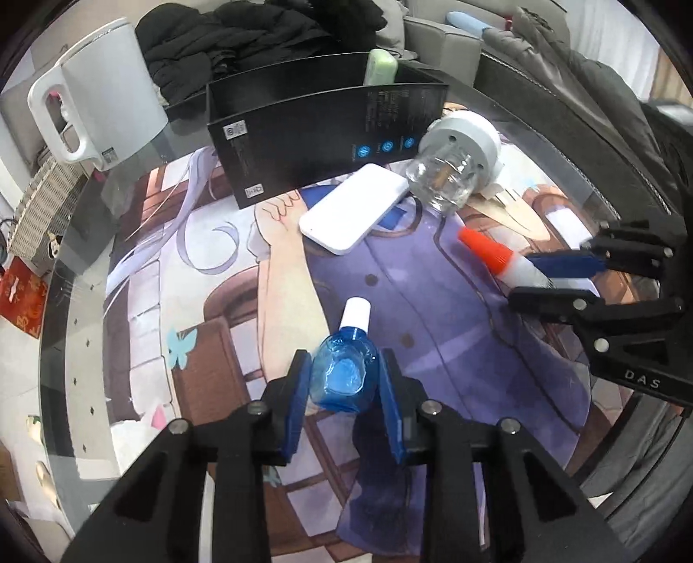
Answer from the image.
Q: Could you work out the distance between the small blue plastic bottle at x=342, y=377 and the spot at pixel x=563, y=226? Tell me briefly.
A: Best guess: 23.0 cm.
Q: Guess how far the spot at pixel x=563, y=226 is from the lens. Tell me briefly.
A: Approximately 17.5 cm.
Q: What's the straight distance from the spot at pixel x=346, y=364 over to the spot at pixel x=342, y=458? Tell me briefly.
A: Best guess: 4.7 cm.
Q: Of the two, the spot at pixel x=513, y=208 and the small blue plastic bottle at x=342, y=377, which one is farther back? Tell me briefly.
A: Looks like the spot at pixel x=513, y=208.
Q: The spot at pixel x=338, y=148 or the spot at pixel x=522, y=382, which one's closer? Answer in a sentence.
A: It looks like the spot at pixel x=522, y=382 is nearer.
